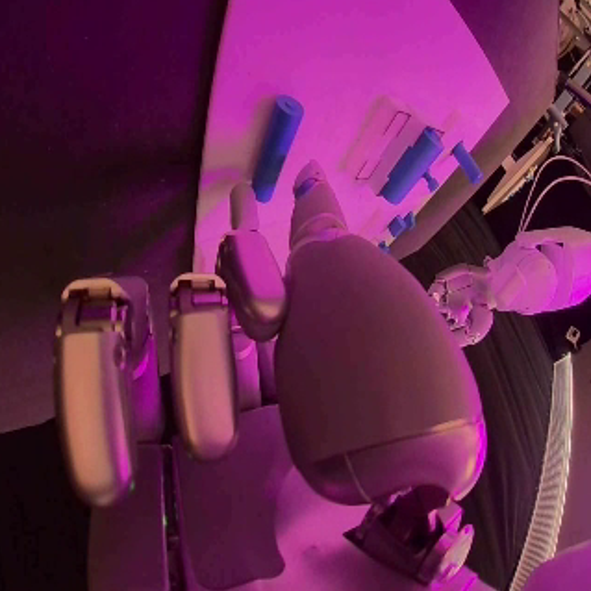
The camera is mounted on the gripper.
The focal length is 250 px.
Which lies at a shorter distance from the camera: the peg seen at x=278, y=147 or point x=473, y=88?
peg seen at x=278, y=147
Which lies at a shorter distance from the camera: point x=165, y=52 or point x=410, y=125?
point x=165, y=52
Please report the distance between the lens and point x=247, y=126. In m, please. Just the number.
0.110
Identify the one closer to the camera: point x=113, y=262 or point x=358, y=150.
point x=113, y=262
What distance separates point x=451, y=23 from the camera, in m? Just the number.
0.101
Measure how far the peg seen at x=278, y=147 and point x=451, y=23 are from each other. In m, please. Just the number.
0.136
